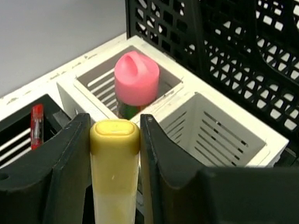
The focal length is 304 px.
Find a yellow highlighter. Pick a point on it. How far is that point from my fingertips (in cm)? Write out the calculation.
Where the fingertips would meet: pixel (114, 122), depth ≈ 14.9 cm
Yellow highlighter: pixel (112, 208), depth ≈ 15.4 cm
Ahead = object depth − fingertip depth = 15.4 − 14.9 = 0.5 cm
Right of the fingertips ≈ -0.1 cm
Down from the fingertips ≈ 4.5 cm
Total distance = √(ahead² + right² + down²) = √(0.5² + (-0.1)² + 4.5²) = 4.5 cm
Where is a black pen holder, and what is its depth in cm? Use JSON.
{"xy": [4, 150], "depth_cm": 27.3}
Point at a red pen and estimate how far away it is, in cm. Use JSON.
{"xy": [37, 123], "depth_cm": 26.3}
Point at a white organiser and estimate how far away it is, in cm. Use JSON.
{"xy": [217, 131], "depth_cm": 28.9}
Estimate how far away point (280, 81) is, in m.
0.35
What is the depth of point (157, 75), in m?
0.27
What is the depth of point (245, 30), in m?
0.36
